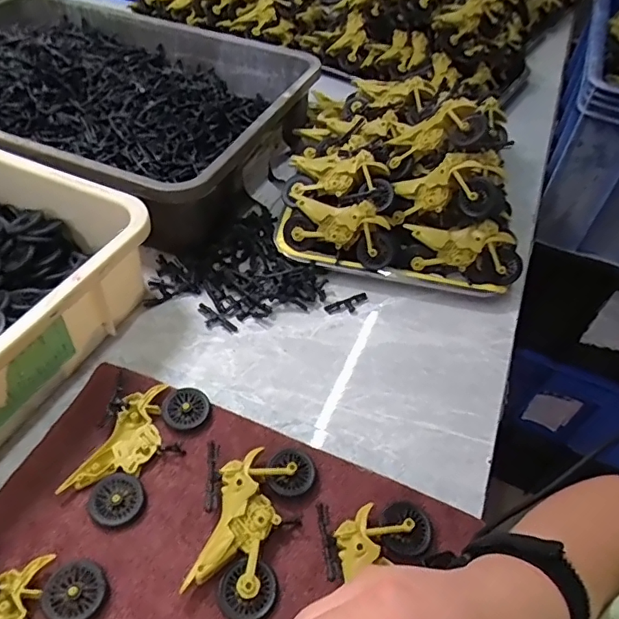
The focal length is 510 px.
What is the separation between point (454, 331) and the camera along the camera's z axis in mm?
517

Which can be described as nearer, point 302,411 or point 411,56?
point 302,411

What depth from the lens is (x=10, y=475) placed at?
38.2 centimetres

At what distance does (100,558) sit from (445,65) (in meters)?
0.77

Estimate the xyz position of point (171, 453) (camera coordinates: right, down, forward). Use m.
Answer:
(-0.107, 0.112, 0.399)

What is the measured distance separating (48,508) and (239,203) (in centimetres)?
36.9

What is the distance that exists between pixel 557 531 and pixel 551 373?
0.68m

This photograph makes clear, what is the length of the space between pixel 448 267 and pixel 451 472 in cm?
21.7

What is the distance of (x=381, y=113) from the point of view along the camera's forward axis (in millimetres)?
607

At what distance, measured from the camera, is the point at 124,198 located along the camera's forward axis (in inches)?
18.14

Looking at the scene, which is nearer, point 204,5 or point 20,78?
point 20,78

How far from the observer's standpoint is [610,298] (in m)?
0.79

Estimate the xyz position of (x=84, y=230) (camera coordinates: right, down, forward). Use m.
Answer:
(-0.224, -0.079, 0.510)

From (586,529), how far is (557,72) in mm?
903

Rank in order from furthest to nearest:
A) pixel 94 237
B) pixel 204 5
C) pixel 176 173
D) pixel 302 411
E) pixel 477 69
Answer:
pixel 204 5
pixel 477 69
pixel 176 173
pixel 94 237
pixel 302 411

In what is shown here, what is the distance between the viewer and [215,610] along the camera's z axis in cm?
32.9

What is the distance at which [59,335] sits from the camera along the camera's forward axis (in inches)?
16.33

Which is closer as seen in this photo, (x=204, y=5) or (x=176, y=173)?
(x=176, y=173)

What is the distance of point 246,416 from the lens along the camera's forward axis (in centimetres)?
43.3

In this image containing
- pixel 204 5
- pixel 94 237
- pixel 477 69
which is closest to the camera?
pixel 94 237

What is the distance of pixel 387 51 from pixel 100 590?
0.83m

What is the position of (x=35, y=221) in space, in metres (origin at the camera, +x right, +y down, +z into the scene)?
(-0.267, -0.086, 0.498)

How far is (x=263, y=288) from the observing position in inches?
20.59
